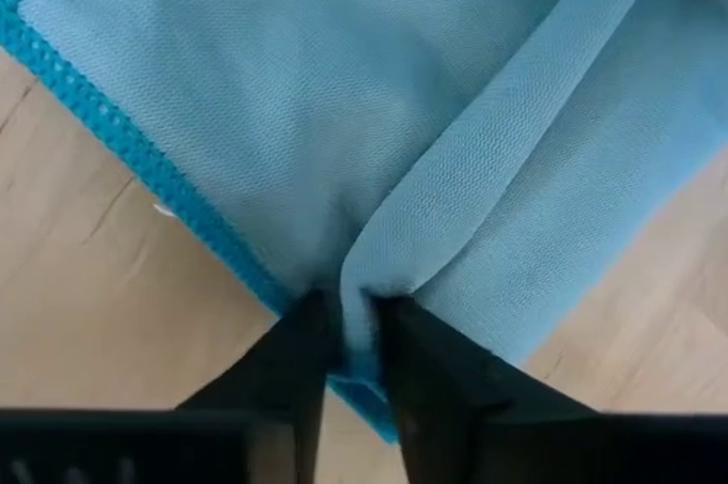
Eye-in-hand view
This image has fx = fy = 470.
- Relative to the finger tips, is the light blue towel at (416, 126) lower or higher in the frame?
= higher
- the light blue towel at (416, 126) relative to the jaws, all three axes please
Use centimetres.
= right: 1.7, then up: 4.0, then forward: 1.5
